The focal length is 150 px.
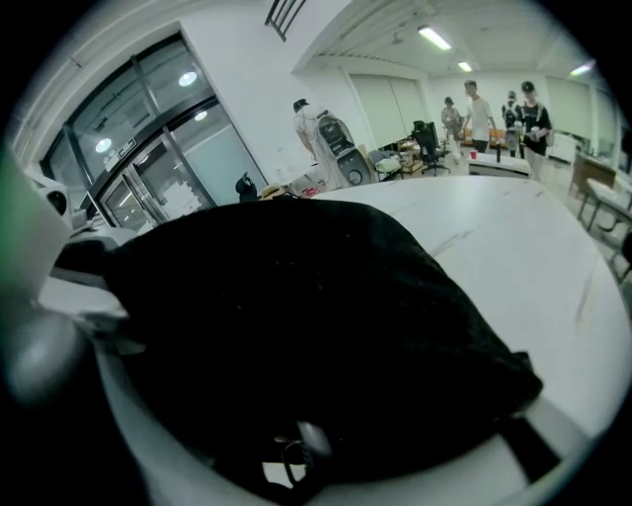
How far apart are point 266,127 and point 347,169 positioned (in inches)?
57.23

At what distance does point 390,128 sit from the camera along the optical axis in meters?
2.744

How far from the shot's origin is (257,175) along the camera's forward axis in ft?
7.183

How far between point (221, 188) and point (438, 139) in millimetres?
5606

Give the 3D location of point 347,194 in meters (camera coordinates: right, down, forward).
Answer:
(0.089, -0.185, 0.425)

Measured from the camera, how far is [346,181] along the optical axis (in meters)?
1.501

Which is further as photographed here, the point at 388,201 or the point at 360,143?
the point at 360,143

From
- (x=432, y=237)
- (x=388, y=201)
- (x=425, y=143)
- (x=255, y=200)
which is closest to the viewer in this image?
(x=432, y=237)

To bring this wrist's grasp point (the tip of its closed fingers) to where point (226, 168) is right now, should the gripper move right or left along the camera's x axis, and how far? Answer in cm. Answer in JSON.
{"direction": "left", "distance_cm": 140.4}

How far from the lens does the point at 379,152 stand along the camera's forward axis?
2535 millimetres

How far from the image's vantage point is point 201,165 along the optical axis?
5.672 ft

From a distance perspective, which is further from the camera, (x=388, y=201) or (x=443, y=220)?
(x=388, y=201)

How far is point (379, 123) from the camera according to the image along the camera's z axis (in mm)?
2546

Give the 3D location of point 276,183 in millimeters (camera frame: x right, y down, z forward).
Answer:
(-589, -1056, 2019)

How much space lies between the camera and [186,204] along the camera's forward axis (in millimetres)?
1782

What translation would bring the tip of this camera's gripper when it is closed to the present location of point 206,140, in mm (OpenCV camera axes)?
(-1660, -1789, 1511)

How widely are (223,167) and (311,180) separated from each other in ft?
4.608

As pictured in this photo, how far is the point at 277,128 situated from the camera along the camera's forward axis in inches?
70.57

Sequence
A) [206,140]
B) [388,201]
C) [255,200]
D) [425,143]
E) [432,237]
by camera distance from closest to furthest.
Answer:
[432,237] < [388,201] < [255,200] < [206,140] < [425,143]

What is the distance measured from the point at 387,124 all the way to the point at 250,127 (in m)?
3.073

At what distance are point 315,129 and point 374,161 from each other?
175.8cm

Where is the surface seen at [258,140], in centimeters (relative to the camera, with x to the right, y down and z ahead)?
(-85.4, -166.0, 176.7)

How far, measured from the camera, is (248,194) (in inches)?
53.67

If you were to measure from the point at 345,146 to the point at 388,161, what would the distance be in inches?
63.17

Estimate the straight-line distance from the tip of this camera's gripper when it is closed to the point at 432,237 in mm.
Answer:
199

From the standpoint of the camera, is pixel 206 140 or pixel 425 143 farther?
pixel 425 143
